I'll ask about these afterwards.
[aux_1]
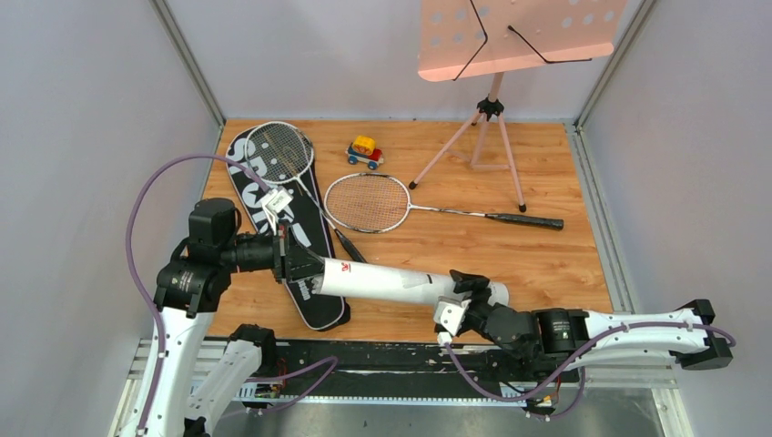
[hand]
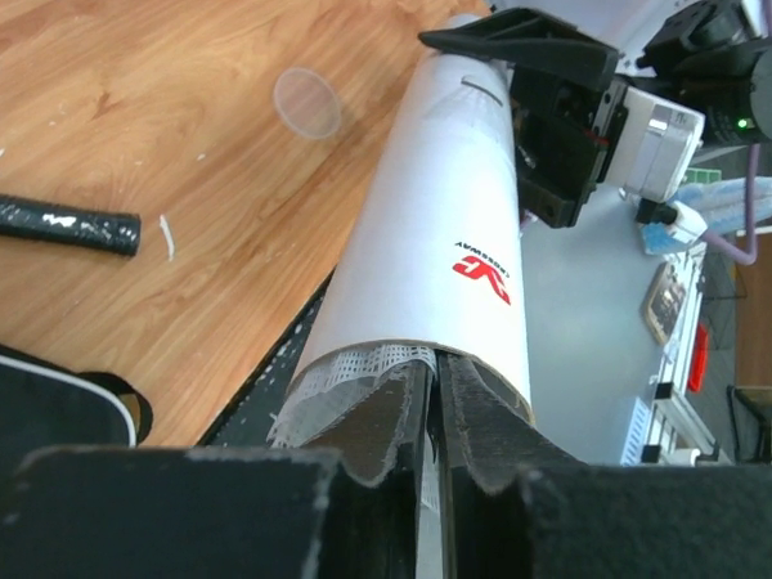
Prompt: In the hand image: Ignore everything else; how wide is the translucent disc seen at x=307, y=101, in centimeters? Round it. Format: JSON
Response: {"result_cm": 7}

